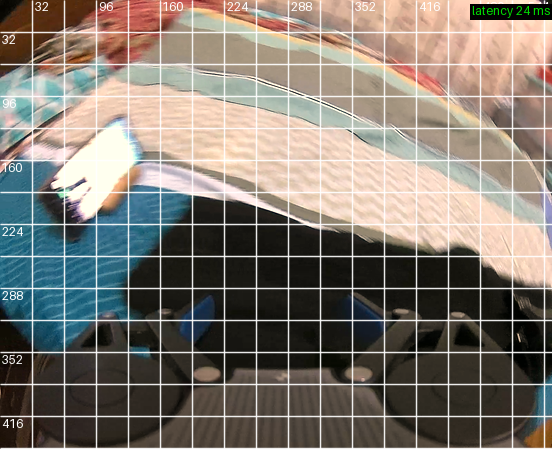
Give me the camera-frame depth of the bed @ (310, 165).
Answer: Roughly 374 millimetres from the viewpoint.
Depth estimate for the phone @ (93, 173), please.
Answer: Maybe 226 millimetres.
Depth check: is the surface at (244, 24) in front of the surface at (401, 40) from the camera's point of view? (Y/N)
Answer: Y
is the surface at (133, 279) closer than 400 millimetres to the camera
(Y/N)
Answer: Y
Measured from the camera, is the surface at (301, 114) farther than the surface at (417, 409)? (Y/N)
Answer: Y
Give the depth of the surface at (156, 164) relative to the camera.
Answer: Somewhere near 294 millimetres.
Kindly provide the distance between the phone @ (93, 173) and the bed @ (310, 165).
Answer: Around 297 millimetres, point to point.
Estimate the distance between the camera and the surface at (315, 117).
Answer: Roughly 499 millimetres.
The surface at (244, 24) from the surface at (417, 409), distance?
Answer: roughly 919 millimetres
